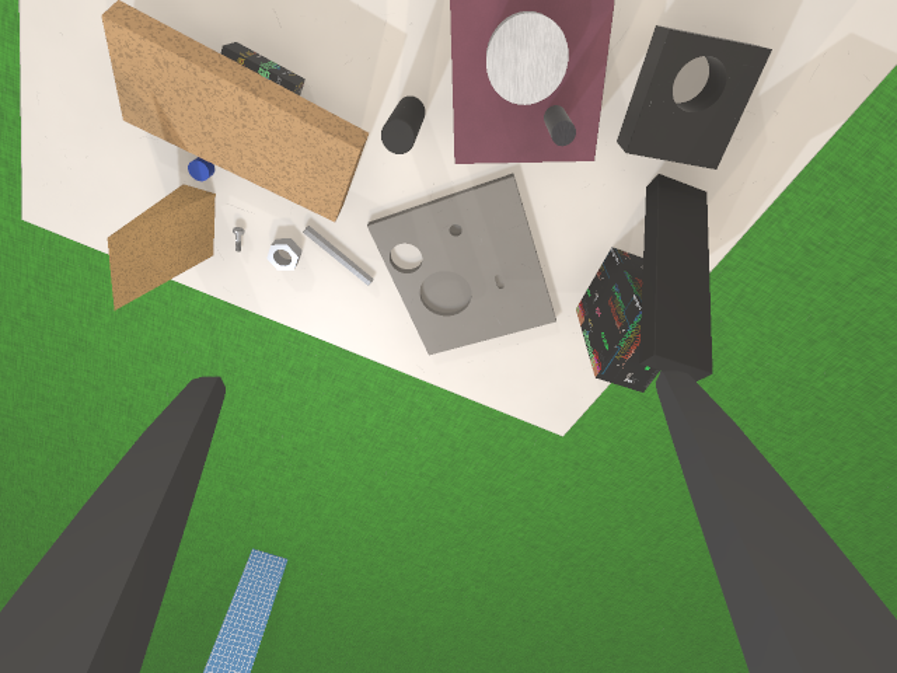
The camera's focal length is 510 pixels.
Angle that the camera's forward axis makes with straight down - 35°
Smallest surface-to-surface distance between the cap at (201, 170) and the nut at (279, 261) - 0.07 m
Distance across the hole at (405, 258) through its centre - 0.03 m
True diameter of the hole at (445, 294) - 0.05 m
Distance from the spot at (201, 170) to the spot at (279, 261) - 0.10 m
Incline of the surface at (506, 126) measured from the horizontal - 0°
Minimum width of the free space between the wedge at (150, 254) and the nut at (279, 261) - 0.05 m
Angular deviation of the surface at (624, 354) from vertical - 90°
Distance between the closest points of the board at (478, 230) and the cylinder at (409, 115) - 0.06 m
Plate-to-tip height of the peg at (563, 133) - 0.04 m
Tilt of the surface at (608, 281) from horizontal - 90°
